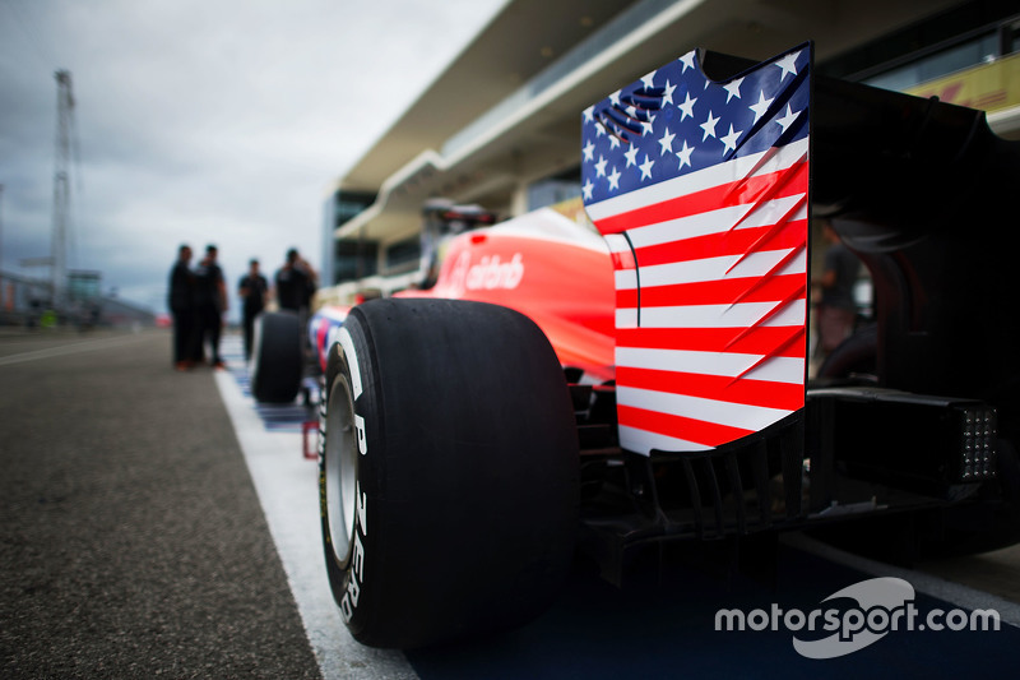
Prompt: What depth does the camera see the slick racing tire @ 444,471 at, in cm?
Response: Close to 133 cm.

